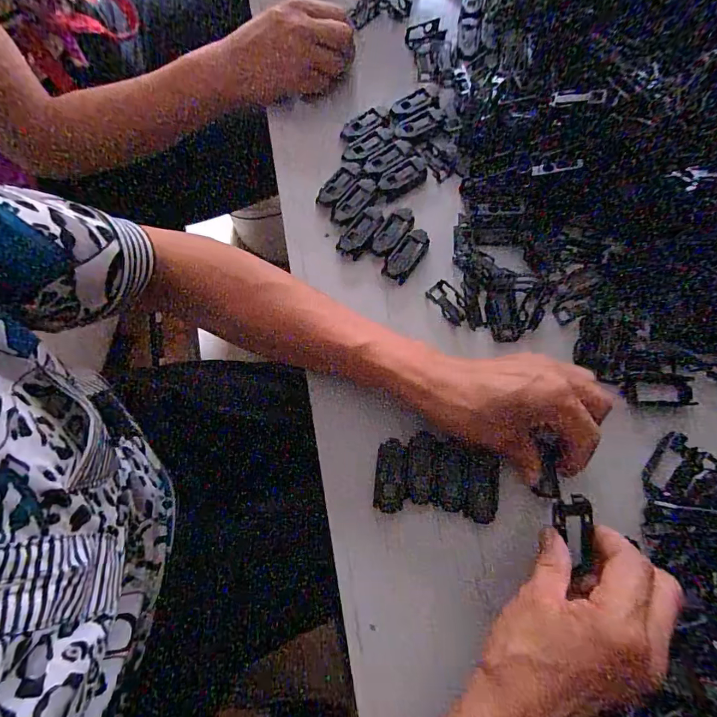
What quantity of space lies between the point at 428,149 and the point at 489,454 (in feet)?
0.916

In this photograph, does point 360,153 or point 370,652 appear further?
point 360,153

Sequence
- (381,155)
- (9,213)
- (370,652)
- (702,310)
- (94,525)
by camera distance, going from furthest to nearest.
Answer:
1. (381,155)
2. (702,310)
3. (370,652)
4. (94,525)
5. (9,213)

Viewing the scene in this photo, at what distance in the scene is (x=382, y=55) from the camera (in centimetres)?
43.0

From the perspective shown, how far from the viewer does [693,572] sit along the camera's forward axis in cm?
27.6

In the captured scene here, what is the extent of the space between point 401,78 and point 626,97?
20.0 cm

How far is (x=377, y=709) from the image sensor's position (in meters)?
0.268

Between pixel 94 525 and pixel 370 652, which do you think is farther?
pixel 370 652

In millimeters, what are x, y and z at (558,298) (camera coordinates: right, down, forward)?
(165, -49, 344)

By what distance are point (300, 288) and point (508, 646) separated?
9.80 inches

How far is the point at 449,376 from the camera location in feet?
0.909

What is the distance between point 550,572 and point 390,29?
1.704ft

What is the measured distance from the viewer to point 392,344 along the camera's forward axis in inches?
11.45

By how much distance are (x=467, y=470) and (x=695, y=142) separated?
0.317 metres

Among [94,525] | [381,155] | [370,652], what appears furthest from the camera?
[381,155]

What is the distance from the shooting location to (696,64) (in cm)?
33.6

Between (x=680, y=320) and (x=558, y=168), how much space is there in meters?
0.153

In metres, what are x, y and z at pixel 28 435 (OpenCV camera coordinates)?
(-0.169, 0.039, 0.214)

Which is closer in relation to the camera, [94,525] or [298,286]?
[94,525]

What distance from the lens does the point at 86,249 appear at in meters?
0.238

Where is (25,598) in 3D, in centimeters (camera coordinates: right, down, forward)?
(-15.8, 11.4, 19.9)

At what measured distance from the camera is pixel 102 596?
0.792 feet

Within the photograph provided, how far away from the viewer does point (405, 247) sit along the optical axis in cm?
35.4
